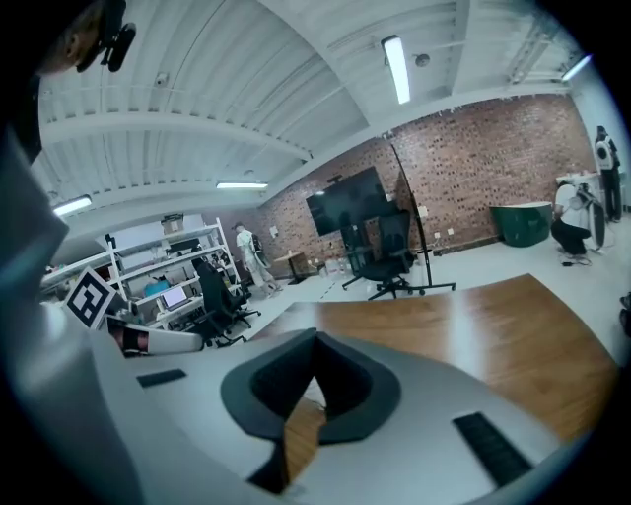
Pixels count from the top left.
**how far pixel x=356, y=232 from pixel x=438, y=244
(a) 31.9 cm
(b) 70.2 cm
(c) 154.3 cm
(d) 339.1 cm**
(c)

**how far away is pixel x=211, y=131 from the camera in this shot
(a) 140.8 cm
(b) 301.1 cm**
(a)

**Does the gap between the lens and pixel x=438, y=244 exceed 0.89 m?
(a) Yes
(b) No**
(a)

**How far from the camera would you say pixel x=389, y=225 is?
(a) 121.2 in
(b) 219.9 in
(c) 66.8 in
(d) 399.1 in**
(c)

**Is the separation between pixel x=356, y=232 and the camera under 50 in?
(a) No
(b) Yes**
(a)

